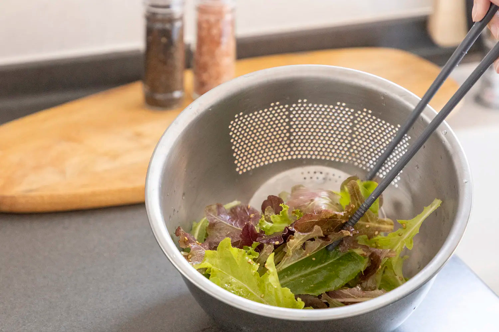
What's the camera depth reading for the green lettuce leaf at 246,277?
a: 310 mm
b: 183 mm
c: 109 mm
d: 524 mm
d: 524 mm

